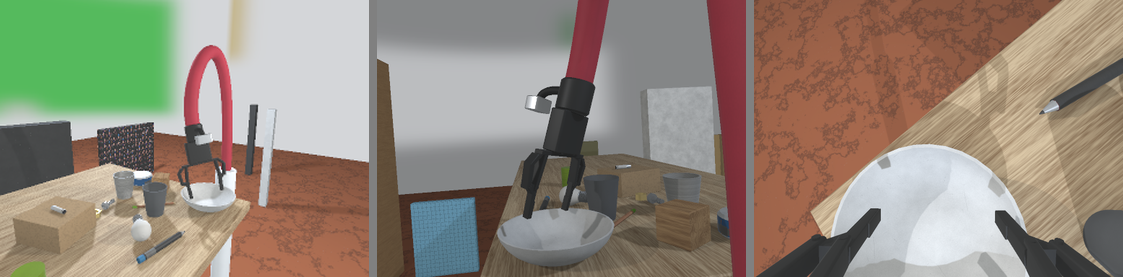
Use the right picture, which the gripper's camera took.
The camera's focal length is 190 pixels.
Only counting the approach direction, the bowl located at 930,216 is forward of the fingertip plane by 4.5 centimetres.
